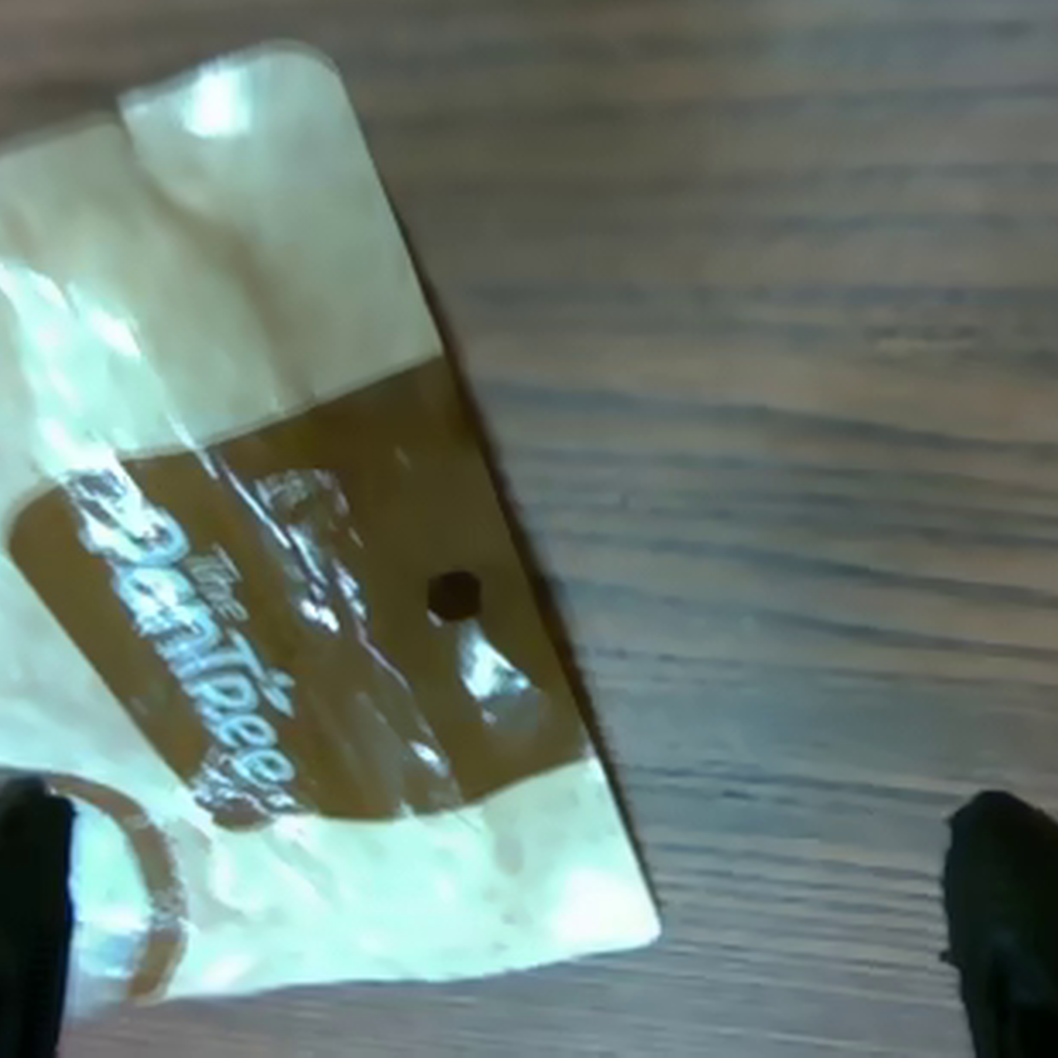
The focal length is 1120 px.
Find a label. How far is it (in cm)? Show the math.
Location: (244, 566)
Endpoints: (115, 690), (518, 555)
Apparent size = sqrt((518 - 115)^2 + (690 - 555)^2) = 425 px
Real size ≈ 6.2 cm
Depth = focal length * real size / apparent size = 1120 * 6.2 / 425 = 16.3 cm
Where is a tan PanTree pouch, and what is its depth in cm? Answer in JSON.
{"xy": [83, 539], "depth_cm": 15.1}
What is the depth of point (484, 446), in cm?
16.0
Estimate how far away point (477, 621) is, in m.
0.169
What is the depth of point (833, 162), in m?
0.141
